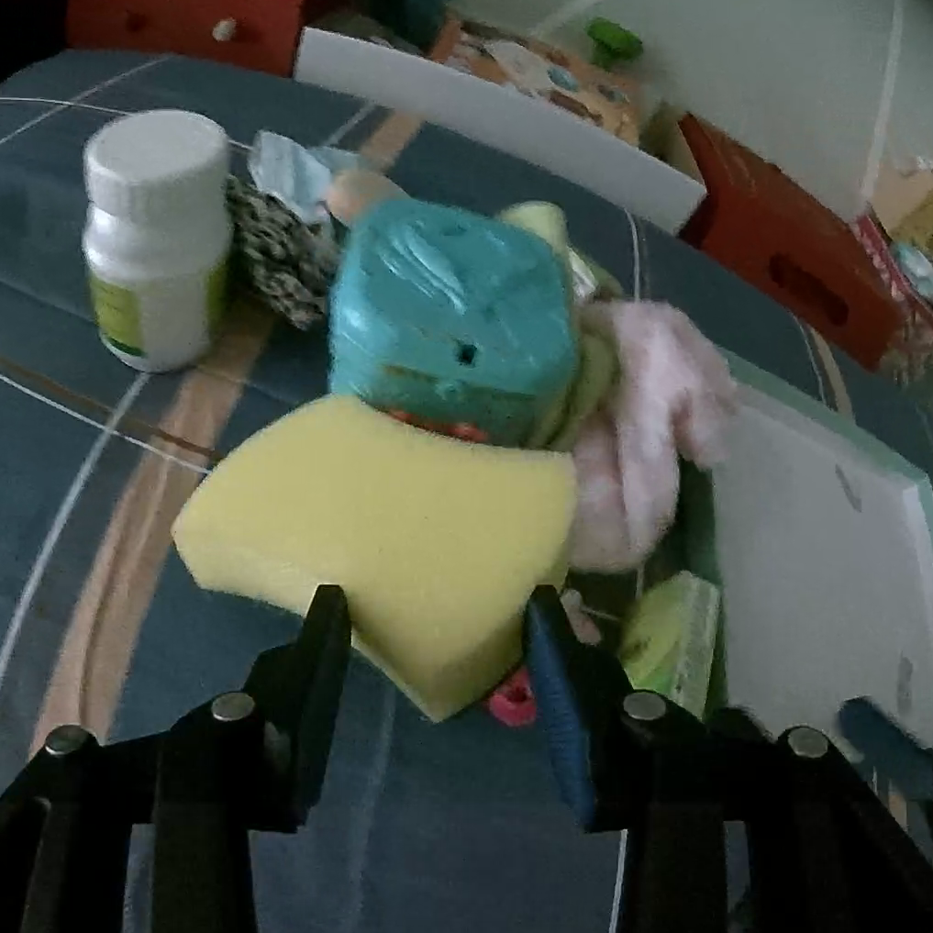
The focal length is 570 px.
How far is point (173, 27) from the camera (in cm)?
39.6
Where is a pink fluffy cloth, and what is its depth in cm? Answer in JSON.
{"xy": [645, 451], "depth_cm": 19.7}
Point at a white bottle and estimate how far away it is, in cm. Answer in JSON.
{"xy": [159, 239], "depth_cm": 16.4}
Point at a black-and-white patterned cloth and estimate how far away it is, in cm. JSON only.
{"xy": [278, 258], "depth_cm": 20.8}
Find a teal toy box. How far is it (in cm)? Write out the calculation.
Position in the image: (451, 313)
Endpoints: (332, 288), (578, 355)
Span in pixels = √((578 − 332)² + (355 − 288)²) = 255 px
Actual span ≈ 8.1 cm
Distance = focal length × actual span / span in pixels = 570 × 8.1 / 255 = 18.1 cm
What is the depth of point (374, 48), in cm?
40.1
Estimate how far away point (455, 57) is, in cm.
47.1
